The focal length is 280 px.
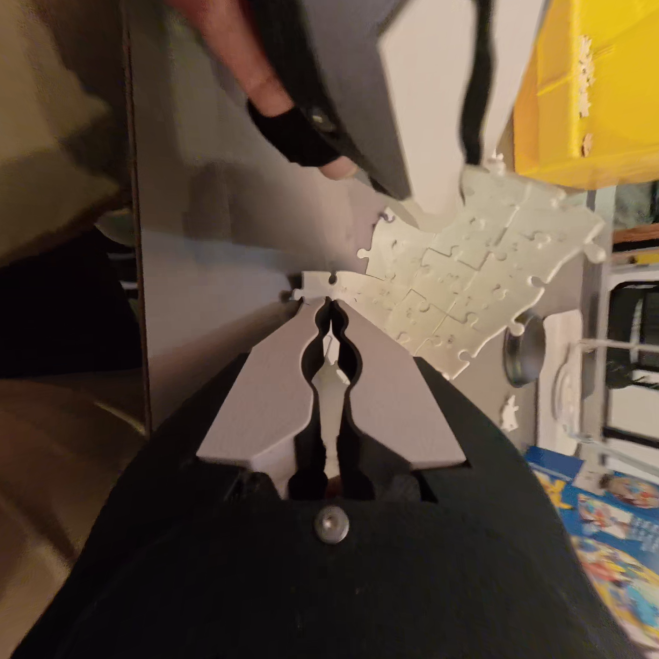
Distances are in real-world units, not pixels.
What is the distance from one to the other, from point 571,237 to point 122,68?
0.725ft

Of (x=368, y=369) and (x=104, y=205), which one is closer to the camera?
(x=368, y=369)

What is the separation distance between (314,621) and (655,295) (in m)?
2.272

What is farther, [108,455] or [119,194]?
[119,194]

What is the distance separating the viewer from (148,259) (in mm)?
107

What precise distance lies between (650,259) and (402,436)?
14.711 feet

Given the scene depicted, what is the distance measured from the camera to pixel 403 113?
2.56 inches

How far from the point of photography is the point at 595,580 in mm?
286

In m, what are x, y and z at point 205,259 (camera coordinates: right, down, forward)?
(-0.052, -0.030, 0.119)

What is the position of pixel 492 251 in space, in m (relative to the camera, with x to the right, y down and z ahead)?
(0.075, -0.036, 0.128)

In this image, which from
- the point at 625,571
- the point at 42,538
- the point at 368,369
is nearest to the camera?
the point at 368,369

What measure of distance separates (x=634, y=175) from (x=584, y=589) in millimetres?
472

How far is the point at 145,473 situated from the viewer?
6.1cm

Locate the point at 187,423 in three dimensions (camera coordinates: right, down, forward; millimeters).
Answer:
(-36, 24, 71)

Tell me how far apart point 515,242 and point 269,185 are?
112 millimetres

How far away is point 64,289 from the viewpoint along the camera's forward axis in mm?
201

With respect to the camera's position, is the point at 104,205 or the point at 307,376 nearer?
the point at 307,376

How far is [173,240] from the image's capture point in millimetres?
112

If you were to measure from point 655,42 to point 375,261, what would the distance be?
1.738 feet

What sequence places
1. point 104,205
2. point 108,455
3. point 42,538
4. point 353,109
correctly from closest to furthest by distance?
point 353,109 < point 42,538 < point 108,455 < point 104,205

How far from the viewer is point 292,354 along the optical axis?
95 mm

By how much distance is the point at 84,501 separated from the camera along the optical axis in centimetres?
14.6

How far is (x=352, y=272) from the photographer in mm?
160
